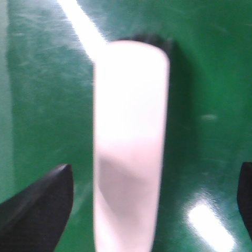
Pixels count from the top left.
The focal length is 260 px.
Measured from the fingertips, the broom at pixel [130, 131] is 3 centimeters away.
